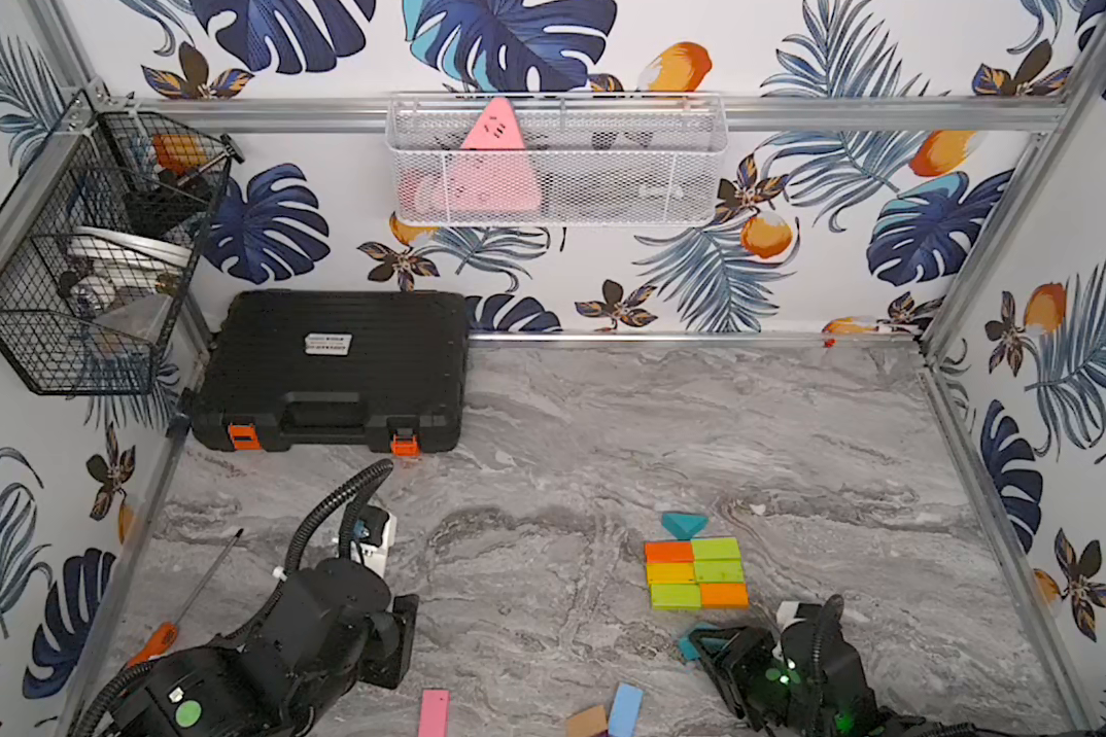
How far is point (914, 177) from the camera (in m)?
1.051
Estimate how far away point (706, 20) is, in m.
0.884
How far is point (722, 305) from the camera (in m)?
1.241
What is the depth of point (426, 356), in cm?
114.6
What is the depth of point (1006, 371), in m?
1.101
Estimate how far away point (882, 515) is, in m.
1.042
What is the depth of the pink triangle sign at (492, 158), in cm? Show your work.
Edge pixels: (492, 101), (492, 215)
Real span: about 13.1 cm
Span in pixels = 215 - 101 = 114 px
Focal length: about 770 px
Distance = focal length * real span / span in pixels = 770 * 13.1 / 114 = 88.5 cm
